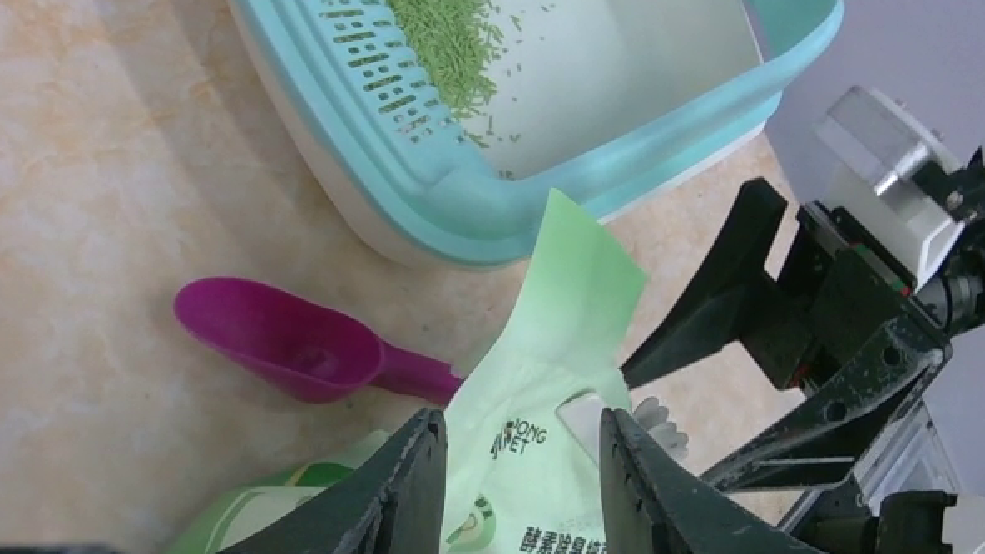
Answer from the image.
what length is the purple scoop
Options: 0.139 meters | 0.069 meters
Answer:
0.139 meters
